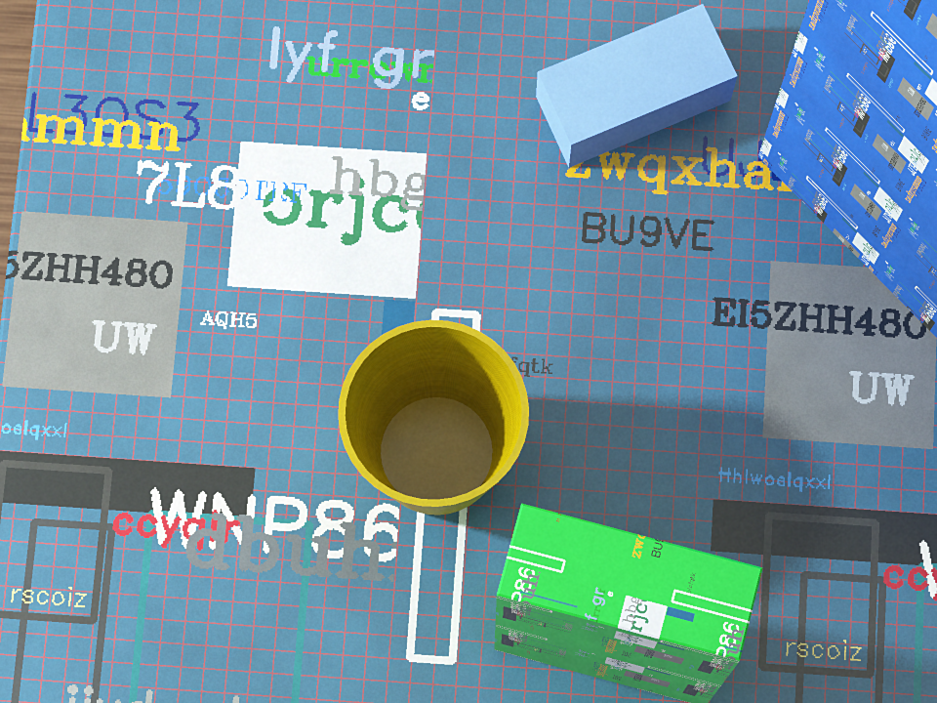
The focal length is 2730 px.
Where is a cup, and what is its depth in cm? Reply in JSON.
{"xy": [433, 415], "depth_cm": 122.1}
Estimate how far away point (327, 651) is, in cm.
120.0
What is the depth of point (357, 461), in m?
1.132
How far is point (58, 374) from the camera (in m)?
1.230
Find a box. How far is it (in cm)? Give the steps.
Location: (623, 605)
Opposite edges: (501, 575), (744, 640)
Size in pixels = sqrt((744 - 501)^2 + (640 - 575)^2) = 252 px
Actual size: about 9.5 cm
Distance = focal length * actual size / size in pixels = 2730 * 9.5 / 252 = 102.9 cm
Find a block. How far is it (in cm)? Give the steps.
Location: (635, 85)
Opposite edges: (547, 121), (723, 49)
Size in pixels = sqrt((723 - 547)^2 + (121 - 49)^2) = 190 px
Actual size: about 8.6 cm
Distance = focal length * actual size / size in pixels = 2730 * 8.6 / 190 = 123.6 cm
